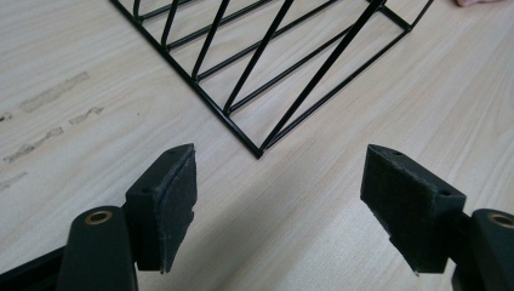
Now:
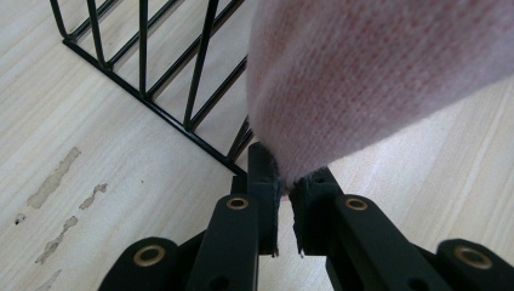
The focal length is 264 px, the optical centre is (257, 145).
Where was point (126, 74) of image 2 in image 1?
[152, 31]
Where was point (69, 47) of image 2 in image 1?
[111, 1]
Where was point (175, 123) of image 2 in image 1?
[184, 74]
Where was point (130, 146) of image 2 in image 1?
[137, 82]
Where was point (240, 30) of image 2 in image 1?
[258, 24]
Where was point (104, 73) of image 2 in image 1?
[134, 24]
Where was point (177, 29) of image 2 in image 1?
[206, 11]
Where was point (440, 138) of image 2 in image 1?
[422, 144]
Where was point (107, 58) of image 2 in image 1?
[140, 14]
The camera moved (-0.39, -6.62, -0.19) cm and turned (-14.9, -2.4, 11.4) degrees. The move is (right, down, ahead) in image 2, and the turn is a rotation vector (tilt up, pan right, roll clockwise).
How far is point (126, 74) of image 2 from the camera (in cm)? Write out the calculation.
In image 1: (152, 31)
Lens distortion: small
Without the rotation = (152, 31) rotated by (14.9, 2.4, -11.4) degrees = (119, -32)
Disparity in y = -32 - 74 = -106 px
Pixels from centre = -32 - 145 = -177 px
Depth = (focal length × move down - pixels from centre × move ahead) / disparity = (264 × (-6.62) - (-177) × (-0.19)) / (-106) = (-1747.68 - 33.63) / (-106) = -1781.31 / (-106) = 16.8 cm
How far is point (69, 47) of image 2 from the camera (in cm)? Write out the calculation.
In image 1: (111, 1)
Lens distortion: small
Without the rotation = (111, 1) rotated by (14.9, 2.4, -11.4) degrees = (63, -60)
Disparity in y = -60 - 47 = -107 px
Pixels from centre = -60 - 145 = -205 px
Depth = (focal length × move down - pixels from centre × move ahead) / disparity = (264 × (-6.62) - (-205) × (-0.19)) / (-107) = (-1747.68 - 38.95) / (-107) = -1786.63 / (-107) = 16.7 cm
